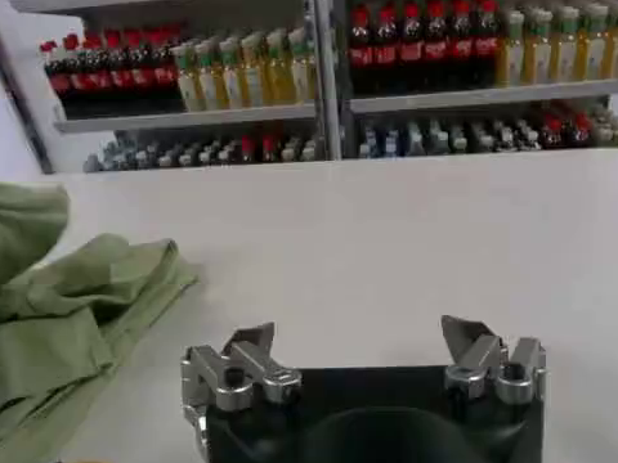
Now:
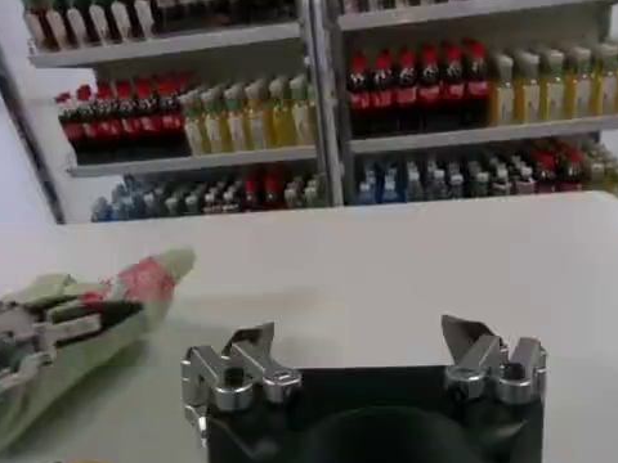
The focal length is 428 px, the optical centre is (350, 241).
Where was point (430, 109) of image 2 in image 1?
[435, 67]
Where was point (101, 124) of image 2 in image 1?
[89, 75]
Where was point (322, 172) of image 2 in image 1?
[321, 133]
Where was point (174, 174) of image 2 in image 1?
[167, 131]
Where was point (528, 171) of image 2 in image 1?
[534, 136]
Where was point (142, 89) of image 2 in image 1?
[132, 39]
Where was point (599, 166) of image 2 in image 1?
[607, 132]
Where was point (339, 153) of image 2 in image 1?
[338, 113]
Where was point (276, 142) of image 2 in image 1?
[273, 99]
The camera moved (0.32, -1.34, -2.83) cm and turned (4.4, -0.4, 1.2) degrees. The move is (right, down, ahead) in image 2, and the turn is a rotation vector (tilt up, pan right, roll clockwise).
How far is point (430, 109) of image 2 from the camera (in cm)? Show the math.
In image 1: (435, 67)
Lens distortion: small
Corrected for the turn = (435, 67) rotated by (-4.4, 0.4, -1.2) degrees = (432, 102)
Parallax in y = 102 − 109 = -7 px, too small to triangulate
Depth ≈ 131.4 cm
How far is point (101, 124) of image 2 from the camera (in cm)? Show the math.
In image 1: (89, 75)
Lens distortion: small
Corrected for the turn = (89, 75) rotated by (-4.4, 0.4, -1.2) degrees = (97, 118)
Parallax in y = 118 − 124 = -6 px, too small to triangulate
Depth ≈ 138.9 cm
